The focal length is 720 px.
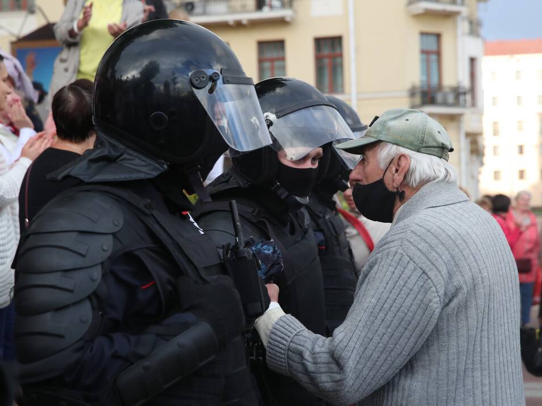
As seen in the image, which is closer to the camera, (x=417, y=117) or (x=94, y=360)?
(x=94, y=360)

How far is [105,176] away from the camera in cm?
195

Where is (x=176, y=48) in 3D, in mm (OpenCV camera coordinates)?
(-274, -451, 2109)

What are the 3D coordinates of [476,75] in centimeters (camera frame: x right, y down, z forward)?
(757, -472, 2652)

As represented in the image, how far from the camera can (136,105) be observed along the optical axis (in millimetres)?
2036

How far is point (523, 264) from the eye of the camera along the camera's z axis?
28.6 ft

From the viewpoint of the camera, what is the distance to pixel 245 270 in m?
2.09

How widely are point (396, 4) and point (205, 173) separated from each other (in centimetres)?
2273

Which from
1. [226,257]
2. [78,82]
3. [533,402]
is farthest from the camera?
[533,402]

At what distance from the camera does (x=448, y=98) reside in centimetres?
2459

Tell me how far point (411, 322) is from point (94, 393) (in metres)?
0.93

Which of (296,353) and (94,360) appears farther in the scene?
(296,353)

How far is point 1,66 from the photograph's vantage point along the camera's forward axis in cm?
379

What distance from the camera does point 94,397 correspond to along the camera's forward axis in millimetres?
1713

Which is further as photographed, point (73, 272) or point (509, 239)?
point (509, 239)

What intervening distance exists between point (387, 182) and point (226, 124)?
0.66 m

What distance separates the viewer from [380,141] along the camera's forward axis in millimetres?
2496

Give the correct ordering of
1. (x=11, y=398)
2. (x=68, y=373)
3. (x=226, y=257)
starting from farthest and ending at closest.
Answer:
(x=226, y=257)
(x=68, y=373)
(x=11, y=398)

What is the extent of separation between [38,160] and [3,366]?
7.60ft

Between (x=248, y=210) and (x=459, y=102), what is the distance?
76.0ft

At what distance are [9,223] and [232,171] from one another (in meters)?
1.09

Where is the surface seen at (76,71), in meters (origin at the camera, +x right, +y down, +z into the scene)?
(-1.34, -0.91, 4.97)

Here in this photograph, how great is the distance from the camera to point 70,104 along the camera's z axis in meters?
3.16
